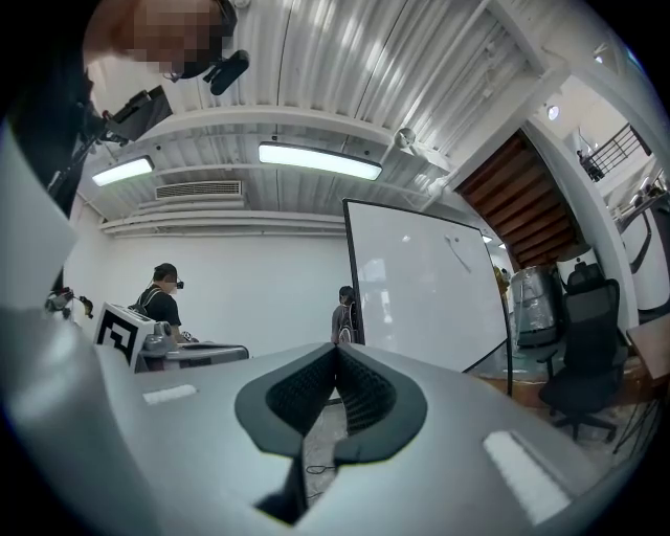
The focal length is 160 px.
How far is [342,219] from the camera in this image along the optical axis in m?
2.282

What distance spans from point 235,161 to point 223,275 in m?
1.562

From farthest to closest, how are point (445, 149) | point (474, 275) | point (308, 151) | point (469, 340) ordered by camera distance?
point (445, 149) → point (308, 151) → point (474, 275) → point (469, 340)

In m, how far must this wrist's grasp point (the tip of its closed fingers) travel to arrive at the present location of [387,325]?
0.521

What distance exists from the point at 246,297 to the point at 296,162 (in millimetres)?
1845

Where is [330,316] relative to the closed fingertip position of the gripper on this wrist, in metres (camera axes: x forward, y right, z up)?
(2.192, -0.093, -0.734)

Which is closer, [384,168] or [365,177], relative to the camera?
[365,177]

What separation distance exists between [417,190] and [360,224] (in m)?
2.112

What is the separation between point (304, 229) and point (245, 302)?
4.676 feet

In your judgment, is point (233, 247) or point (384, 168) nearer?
point (384, 168)

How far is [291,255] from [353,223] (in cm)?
194.1

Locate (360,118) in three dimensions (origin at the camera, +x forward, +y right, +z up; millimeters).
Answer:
(1220, 234, 1441)

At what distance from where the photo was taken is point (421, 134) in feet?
4.392

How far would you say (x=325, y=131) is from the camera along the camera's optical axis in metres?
1.325

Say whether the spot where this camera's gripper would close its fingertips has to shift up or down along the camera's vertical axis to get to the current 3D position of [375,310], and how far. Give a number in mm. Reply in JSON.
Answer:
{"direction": "down", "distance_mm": 118}

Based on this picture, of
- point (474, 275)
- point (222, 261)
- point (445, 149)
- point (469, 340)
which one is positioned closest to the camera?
point (469, 340)

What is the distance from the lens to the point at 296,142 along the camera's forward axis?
1407 mm

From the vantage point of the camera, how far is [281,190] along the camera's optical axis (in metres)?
2.038

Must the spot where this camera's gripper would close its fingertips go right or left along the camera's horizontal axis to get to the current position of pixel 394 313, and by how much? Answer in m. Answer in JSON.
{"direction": "right", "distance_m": 0.230}

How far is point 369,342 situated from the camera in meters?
0.511

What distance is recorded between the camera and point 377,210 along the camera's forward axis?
0.748 meters

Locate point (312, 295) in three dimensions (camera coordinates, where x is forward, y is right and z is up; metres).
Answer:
(2.333, -0.369, -0.474)

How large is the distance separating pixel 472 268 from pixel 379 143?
1.568 m

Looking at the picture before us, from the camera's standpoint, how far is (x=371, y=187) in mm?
2163

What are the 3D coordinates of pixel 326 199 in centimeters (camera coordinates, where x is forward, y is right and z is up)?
(232.6, -16.8, 100.6)

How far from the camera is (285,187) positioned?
201.6 centimetres

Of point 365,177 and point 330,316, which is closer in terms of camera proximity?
point 365,177
